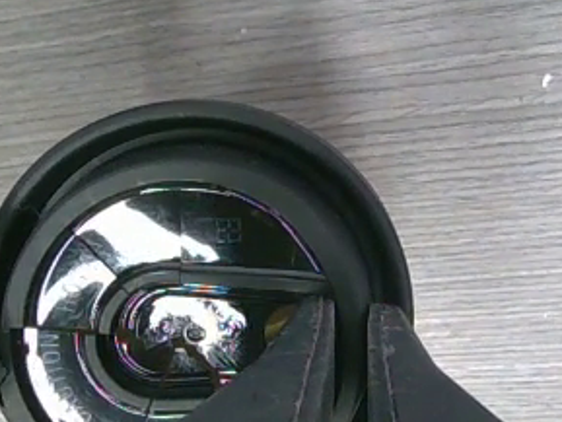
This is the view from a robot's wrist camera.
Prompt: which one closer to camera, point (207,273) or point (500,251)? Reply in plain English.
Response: Looking at point (207,273) and point (500,251), what sits nearer the lens is point (207,273).

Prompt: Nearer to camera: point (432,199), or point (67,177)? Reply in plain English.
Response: Of point (432,199) and point (67,177), the one in front from the camera's view is point (67,177).

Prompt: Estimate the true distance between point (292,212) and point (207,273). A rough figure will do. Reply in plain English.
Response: Taking depth into account, point (292,212) and point (207,273) are 20 millimeters apart.

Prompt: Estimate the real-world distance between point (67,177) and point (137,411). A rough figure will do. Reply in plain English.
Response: Between point (67,177) and point (137,411), the distance is 48 millimeters.

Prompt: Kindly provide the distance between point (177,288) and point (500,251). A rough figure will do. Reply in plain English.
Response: Point (177,288) and point (500,251) sit about 123 millimeters from each other.

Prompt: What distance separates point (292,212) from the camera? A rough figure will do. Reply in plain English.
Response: The distance between the camera and point (292,212) comes out to 143 millimeters.

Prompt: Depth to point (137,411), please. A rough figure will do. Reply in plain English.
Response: In this image, the depth of point (137,411) is roughly 152 millimeters.

